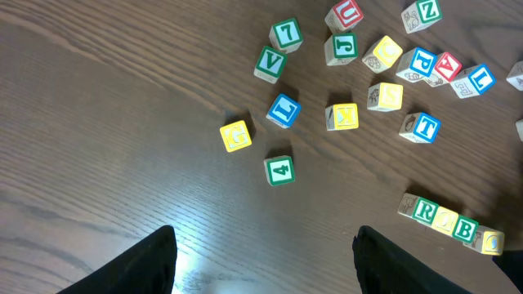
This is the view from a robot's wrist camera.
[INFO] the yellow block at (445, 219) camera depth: 33.5 centimeters
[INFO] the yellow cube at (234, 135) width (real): 3.0 centimeters
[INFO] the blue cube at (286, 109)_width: 3.0 centimeters
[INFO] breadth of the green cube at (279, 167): 3.3 centimeters
